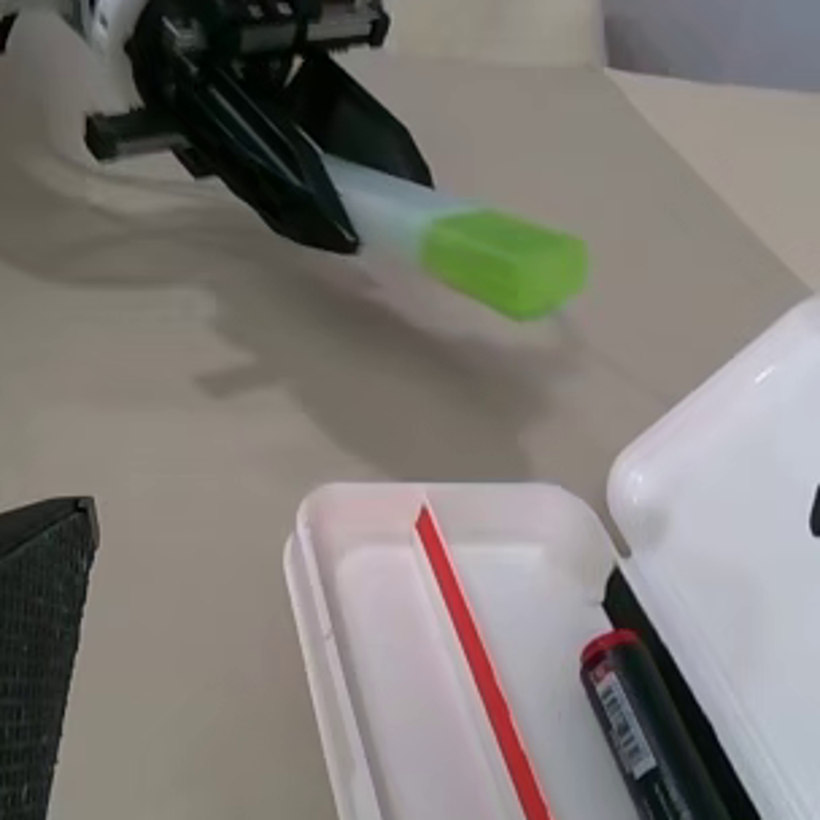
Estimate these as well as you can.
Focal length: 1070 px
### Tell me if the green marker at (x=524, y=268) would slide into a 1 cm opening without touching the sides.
No.

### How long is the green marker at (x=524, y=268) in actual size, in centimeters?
6.7 cm.

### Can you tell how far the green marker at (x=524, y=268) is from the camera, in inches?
10.1 in.

